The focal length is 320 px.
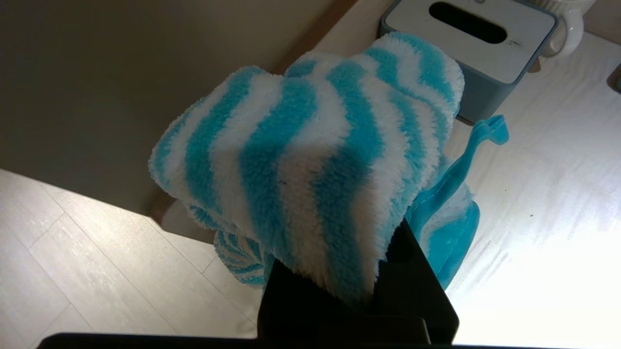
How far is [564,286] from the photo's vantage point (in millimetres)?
333

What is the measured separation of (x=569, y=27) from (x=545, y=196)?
18.9 centimetres

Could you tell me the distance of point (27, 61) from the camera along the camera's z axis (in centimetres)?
13.4

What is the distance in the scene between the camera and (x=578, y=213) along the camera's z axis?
355 millimetres

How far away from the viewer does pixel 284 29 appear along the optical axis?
0.26m

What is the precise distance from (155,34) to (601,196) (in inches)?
18.37

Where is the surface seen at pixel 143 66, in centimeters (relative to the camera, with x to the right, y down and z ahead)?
(-9.6, -6.4, 17.9)

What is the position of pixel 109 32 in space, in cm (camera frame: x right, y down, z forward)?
(-9.9, -7.2, 15.3)

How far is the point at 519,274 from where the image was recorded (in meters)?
0.34

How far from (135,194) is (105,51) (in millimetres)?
111

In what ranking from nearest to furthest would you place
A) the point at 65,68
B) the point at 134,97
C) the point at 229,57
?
the point at 65,68 → the point at 134,97 → the point at 229,57

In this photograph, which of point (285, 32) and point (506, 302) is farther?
point (506, 302)

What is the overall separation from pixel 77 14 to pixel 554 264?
0.45 m

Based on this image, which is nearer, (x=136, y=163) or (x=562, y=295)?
(x=136, y=163)

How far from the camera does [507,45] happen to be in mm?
331

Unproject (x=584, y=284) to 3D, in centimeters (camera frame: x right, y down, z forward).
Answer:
(28.9, 11.2, 33.2)

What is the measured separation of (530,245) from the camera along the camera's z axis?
34.9cm

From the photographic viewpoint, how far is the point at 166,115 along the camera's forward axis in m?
0.21

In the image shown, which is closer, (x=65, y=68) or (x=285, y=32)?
(x=65, y=68)

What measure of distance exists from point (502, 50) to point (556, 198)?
181 millimetres

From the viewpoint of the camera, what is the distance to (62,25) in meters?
0.14

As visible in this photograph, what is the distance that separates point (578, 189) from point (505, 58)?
0.18 meters

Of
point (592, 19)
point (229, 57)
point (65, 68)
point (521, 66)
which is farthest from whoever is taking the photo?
point (592, 19)
